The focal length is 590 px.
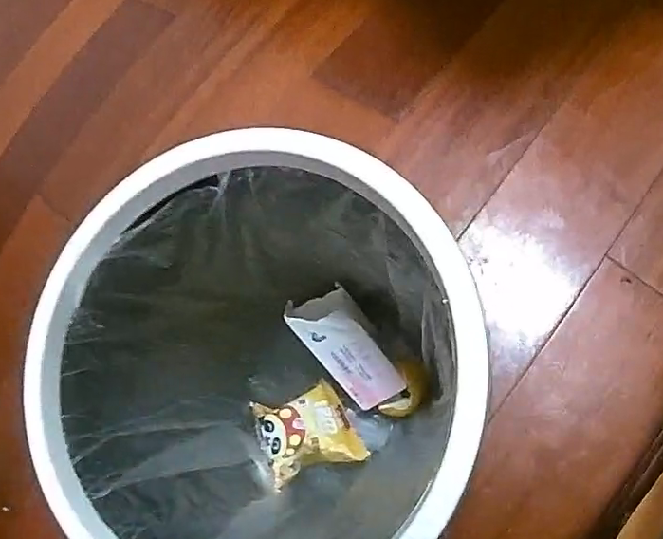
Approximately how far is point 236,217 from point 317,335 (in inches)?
5.52

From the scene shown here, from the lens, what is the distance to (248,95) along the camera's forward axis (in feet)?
2.137

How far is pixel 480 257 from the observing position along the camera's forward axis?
533 mm

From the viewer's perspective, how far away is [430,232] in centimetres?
25.5

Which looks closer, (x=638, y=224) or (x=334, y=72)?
(x=638, y=224)

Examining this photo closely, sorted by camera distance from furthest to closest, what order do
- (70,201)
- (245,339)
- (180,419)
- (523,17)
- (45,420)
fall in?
(70,201) → (523,17) → (245,339) → (180,419) → (45,420)

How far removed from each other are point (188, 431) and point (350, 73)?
41.2 cm

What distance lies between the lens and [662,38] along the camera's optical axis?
0.552m

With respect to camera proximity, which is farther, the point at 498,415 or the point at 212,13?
the point at 212,13

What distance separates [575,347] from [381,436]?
0.191m

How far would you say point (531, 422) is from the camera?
48.2 cm

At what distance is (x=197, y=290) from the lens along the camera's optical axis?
1.318 feet

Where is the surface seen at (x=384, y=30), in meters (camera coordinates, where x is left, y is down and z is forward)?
(-0.051, -0.275, 0.632)

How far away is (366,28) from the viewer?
0.639 meters

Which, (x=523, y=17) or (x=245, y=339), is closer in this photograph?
(x=245, y=339)

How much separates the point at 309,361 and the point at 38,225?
0.430 meters

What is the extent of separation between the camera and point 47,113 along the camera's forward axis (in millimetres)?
742

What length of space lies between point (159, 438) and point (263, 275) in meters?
0.137

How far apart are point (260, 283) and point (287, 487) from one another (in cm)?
16.7

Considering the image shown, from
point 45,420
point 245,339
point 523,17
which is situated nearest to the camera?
point 45,420

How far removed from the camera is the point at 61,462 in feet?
0.946

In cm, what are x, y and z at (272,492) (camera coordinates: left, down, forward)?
(5.1, 17.8, 45.0)

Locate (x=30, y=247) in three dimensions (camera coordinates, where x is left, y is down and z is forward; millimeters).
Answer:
(384, -44, 681)
